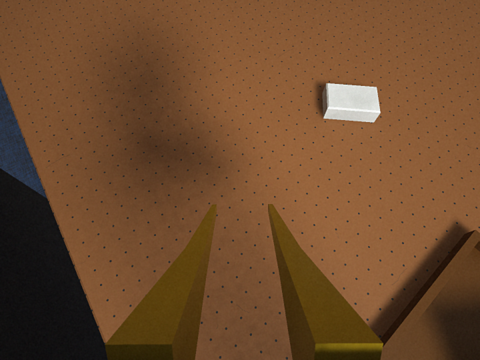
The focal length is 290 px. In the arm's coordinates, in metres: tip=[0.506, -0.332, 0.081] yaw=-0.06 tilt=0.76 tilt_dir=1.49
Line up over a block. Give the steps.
Block: at (351, 103)
Where the gripper would land if lowered straight down: (240, 246)
Offset right in the picture ≈ 0.106 m
Offset up in the picture ≈ 0.133 m
Picture right, in the arm's axes = (cos(yaw), sin(yaw)) = (cos(-0.06), sin(-0.06)) = (0.998, -0.060)
Picture up, in the arm's axes = (-sin(yaw), cos(yaw)) = (0.060, 0.998)
Move = offset right × picture right + offset up × picture up = 0.106 × (0.998, -0.060) + 0.133 × (0.060, 0.998) = (0.114, 0.126) m
Goal = tip + move = (0.506, -0.332) + (0.114, 0.126) = (0.620, -0.206) m
Length of the move = √(0.114² + 0.126²) = 0.170 m
Lined up before moving (within 0.02 m)? 0.170 ≥ 0.02, so no
